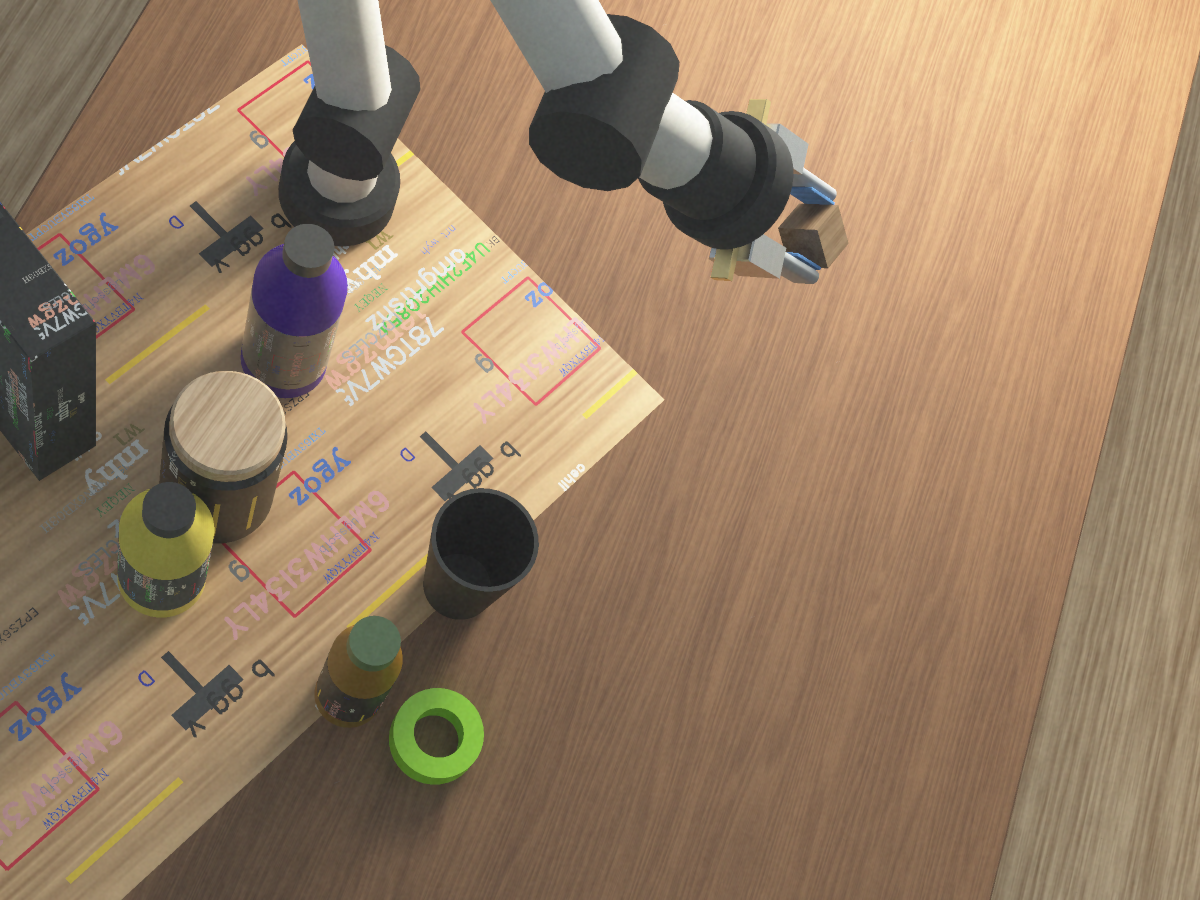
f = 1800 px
What is the depth value of the bottle at (x=359, y=672), in meters? Answer in a sentence. -> Its depth is about 1.05 meters.
For this image, determine the depth of the cup at (x=477, y=551). Measure in meters. Tell me briefly. -> Somewhere near 1.19 meters.
Give me the direct distance from the cup at (x=477, y=551) to the bottle at (x=359, y=672). Measure in meters. Tell me briefly. -> Roughly 0.17 meters.
In terms of distance from the camera, does the spot at (x=161, y=517) exceed the spot at (x=489, y=414)? Yes or no? -> No
How much distance separates the camera from the spot at (x=706, y=157), in meters? Answer in a sentence. -> I'd estimate 1.00 meters.
Is distance camera to the spot at (x=690, y=441) smaller than 0.7 meters? Yes or no? -> No
